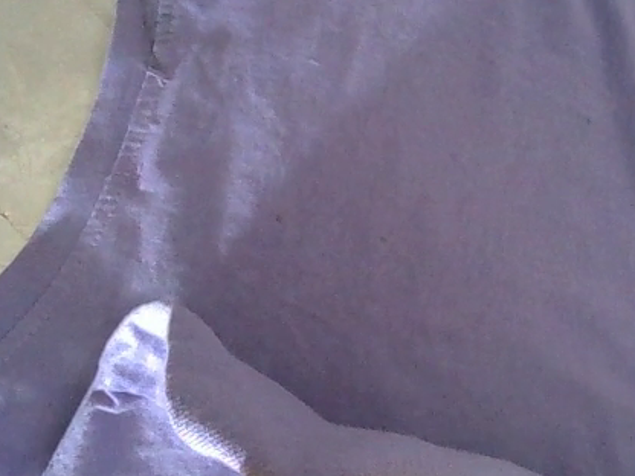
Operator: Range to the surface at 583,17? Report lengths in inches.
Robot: The depth is 11.4 inches.
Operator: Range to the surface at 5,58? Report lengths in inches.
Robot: The depth is 8.3 inches.
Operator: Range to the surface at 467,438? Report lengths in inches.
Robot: The depth is 10.1 inches.
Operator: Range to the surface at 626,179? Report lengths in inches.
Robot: The depth is 11.5 inches.
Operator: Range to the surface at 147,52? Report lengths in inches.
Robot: The depth is 9.0 inches.
